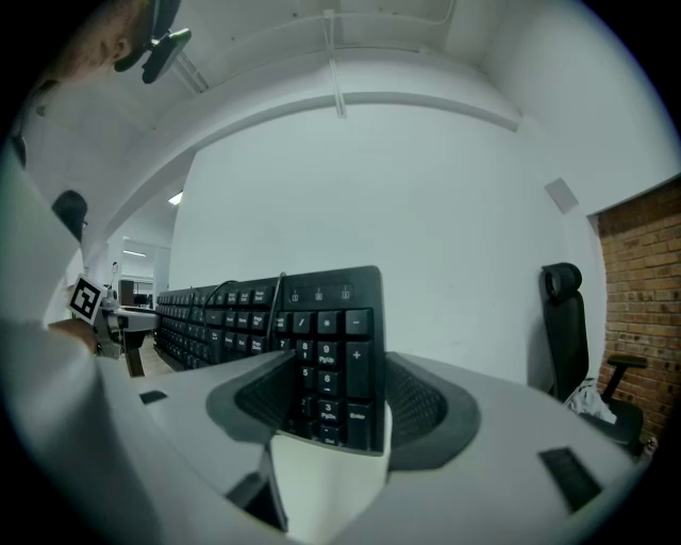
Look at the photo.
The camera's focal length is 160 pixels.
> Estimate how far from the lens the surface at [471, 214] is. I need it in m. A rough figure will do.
0.54 m
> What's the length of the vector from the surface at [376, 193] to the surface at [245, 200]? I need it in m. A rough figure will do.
0.57 m
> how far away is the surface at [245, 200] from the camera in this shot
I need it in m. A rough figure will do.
0.63 m
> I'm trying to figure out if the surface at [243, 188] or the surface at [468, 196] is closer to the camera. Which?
the surface at [468, 196]
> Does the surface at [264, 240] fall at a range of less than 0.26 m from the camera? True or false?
false
